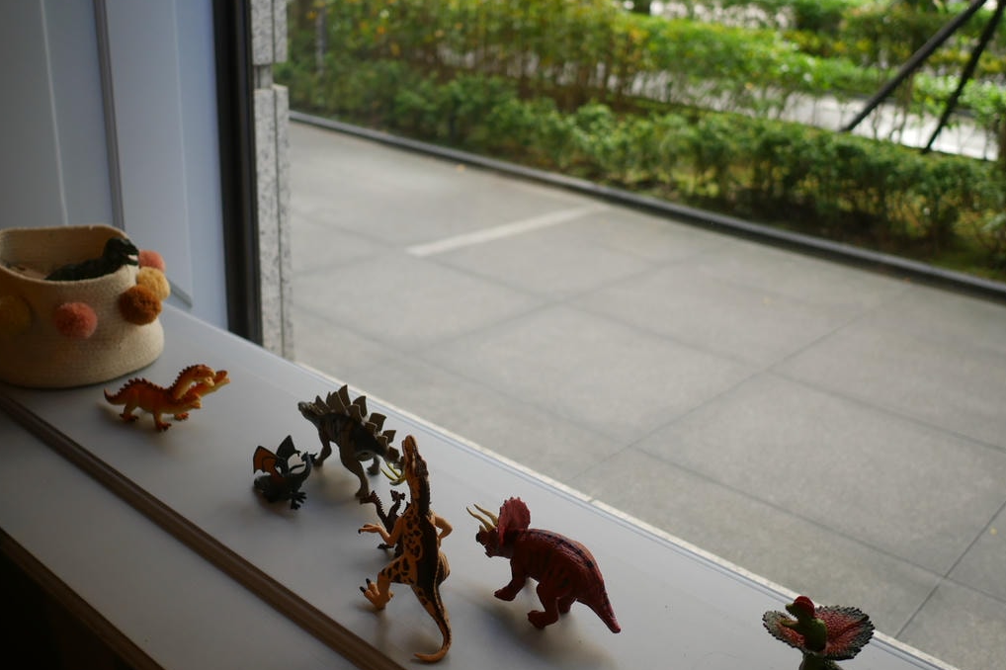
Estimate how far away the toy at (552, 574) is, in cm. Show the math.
Opposite edges: (467, 507), (619, 632)
Physical span ≈ 16.3 cm
Span in pixels = √((619 − 467)² + (632 − 507)²) = 197 px
Focal length ≈ 1030 px
Distance = focal length × physical span ÷ span in pixels = 1030 × 16.3 ÷ 197 = 85.2 cm
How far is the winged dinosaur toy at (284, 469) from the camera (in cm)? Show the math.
Opposite edges: (291, 435), (291, 509)
Physical span ≈ 7.2 cm
Span in pixels = 509 − 435 = 74 px
Distance = focal length × physical span ÷ span in pixels = 1030 × 7.2 ÷ 74 = 100.2 cm
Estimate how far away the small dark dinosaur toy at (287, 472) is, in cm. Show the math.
Opposite edges: (291, 436), (291, 509)
Physical span ≈ 7.2 cm
Span in pixels = 509 − 436 = 73 px
Distance = focal length × physical span ÷ span in pixels = 1030 × 7.2 ÷ 73 = 101.6 cm
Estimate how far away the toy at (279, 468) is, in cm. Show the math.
Opposite edges: (291, 435), (291, 509)
Physical span ≈ 7.2 cm
Span in pixels = 509 − 435 = 74 px
Distance = focal length × physical span ÷ span in pixels = 1030 × 7.2 ÷ 74 = 100.2 cm
